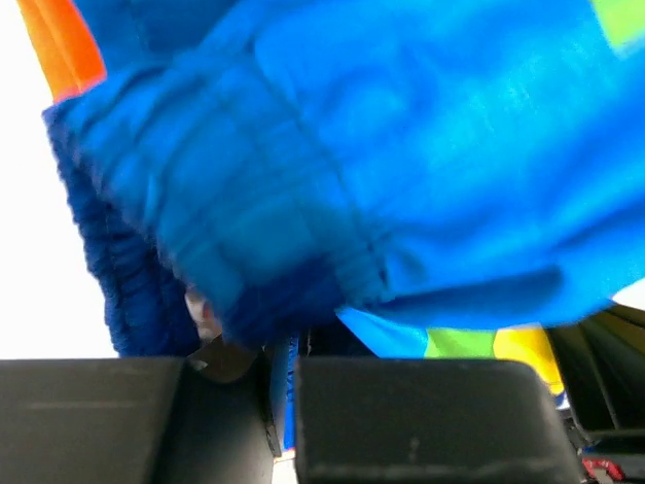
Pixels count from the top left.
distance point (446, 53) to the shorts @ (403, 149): 29 millimeters.
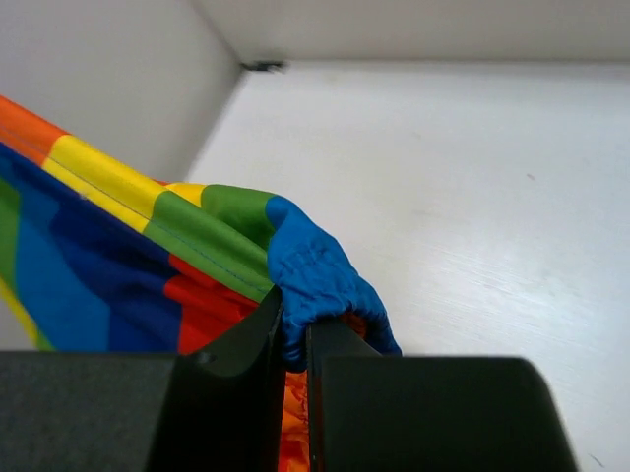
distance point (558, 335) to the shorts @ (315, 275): 485 millimeters.
